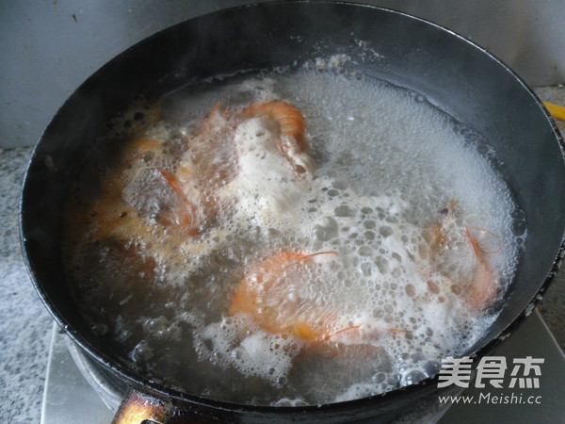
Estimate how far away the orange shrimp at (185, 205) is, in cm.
40.7
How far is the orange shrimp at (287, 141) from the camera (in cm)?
45.2
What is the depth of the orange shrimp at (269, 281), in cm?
36.6
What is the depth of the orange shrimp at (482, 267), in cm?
38.5
